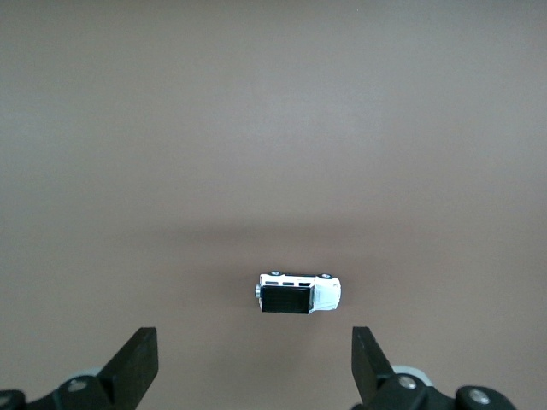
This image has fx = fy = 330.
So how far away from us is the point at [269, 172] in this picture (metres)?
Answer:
0.513
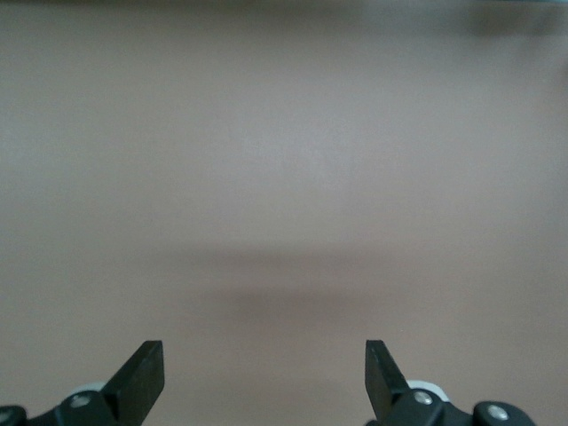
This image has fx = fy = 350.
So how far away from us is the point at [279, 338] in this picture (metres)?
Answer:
0.573
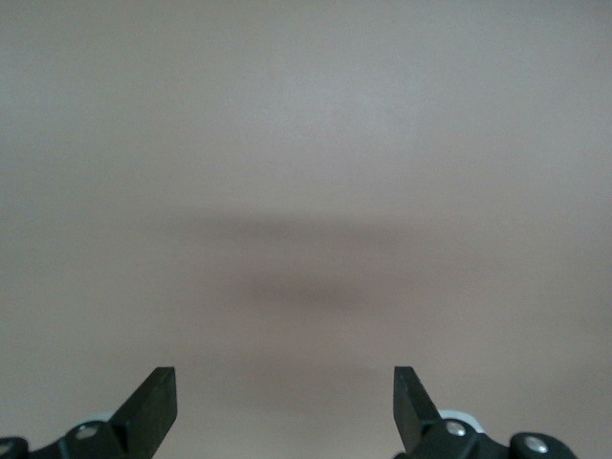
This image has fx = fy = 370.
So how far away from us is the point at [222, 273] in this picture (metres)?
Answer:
0.520
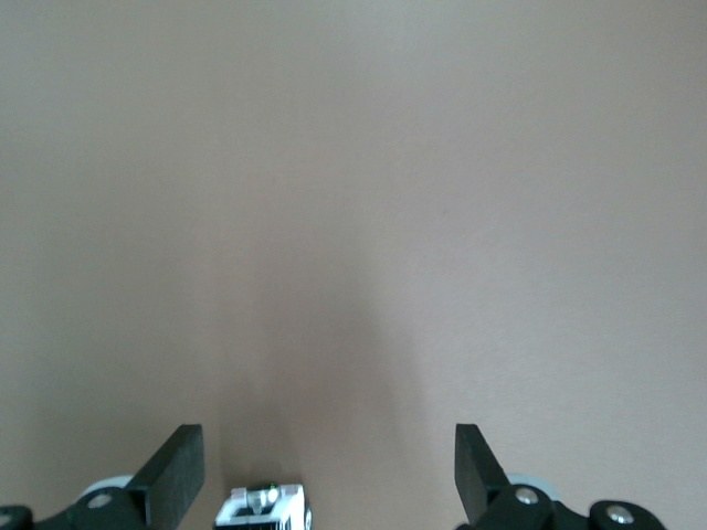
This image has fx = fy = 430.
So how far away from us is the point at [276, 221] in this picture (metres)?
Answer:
0.317
